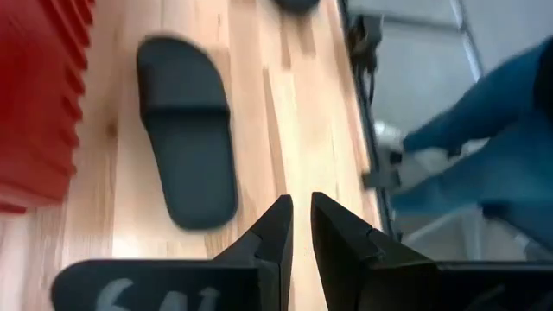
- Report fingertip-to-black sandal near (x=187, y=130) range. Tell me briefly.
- About 22.8 centimeters straight-line.
